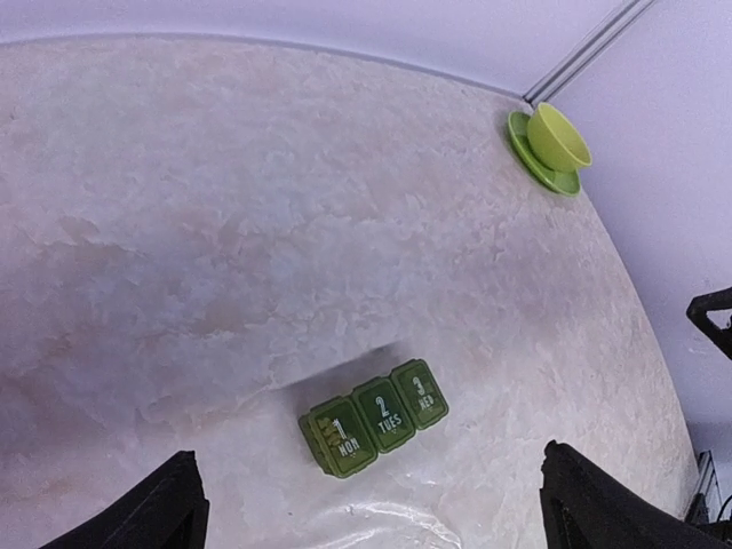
Looking at point (x=514, y=23) and point (x=383, y=447), the camera sits closer to point (x=383, y=447).
Comparing point (x=583, y=152) with point (x=64, y=64), the object at greater depth is point (x=583, y=152).
The distance between the lens and point (x=595, y=483) is 6.9 cm.
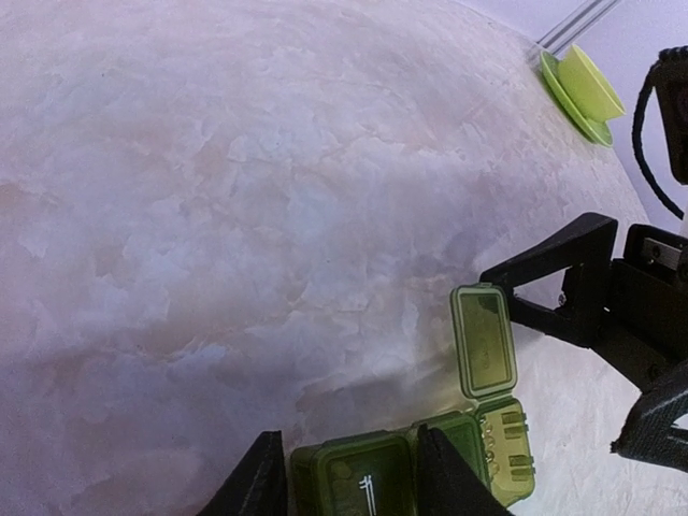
Looking at point (x=106, y=217) and point (x=362, y=323), the camera sits closer to point (x=106, y=217).
Comparing point (x=41, y=436) with point (x=321, y=371), the object at greater depth is point (x=321, y=371).
The distance between the lens and point (x=200, y=246) is 11.4 cm.
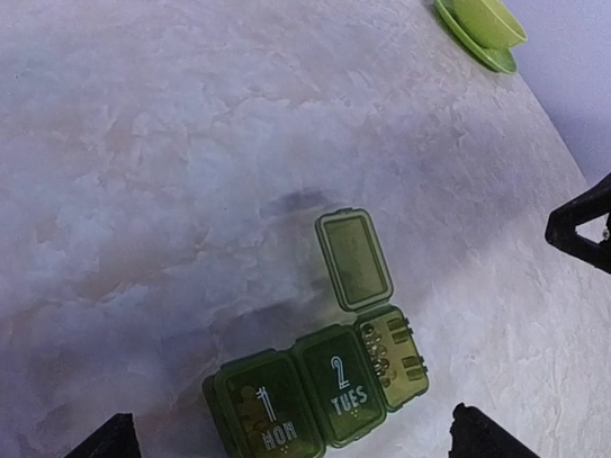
Looking at point (x=210, y=10) and point (x=14, y=62), the camera sits closer to point (x=14, y=62).
Comparing point (x=452, y=93) with point (x=170, y=118), the object at greater depth is point (x=452, y=93).
The distance between the lens and point (x=604, y=312) is 34.4 cm.
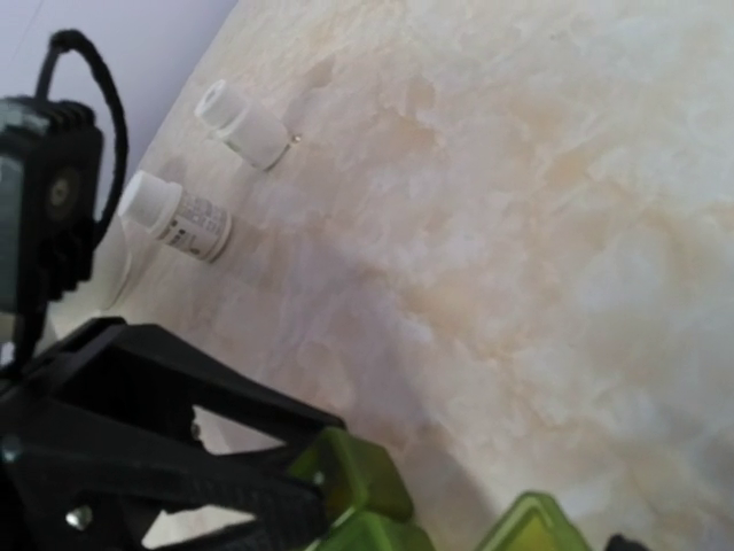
Looking at point (x=265, y=206) and point (x=312, y=460), the camera sits closer to point (x=312, y=460).
Comparing point (x=532, y=372) with point (x=34, y=126), the object at greater depth is point (x=532, y=372).
The distance between the lens and point (x=543, y=52) is 19.7 cm.
